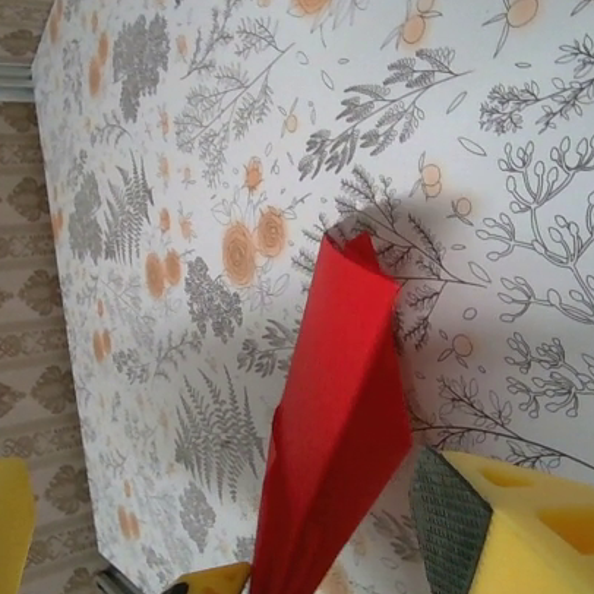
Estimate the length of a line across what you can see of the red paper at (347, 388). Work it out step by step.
True size ≈ 15.1 cm
Endpoints: (318, 585), (370, 241)
Size in pixels = √((370 − 318)² + (585 − 241)²) = 348 px
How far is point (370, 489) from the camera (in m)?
0.235
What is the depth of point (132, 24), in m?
0.495
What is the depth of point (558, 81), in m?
0.184
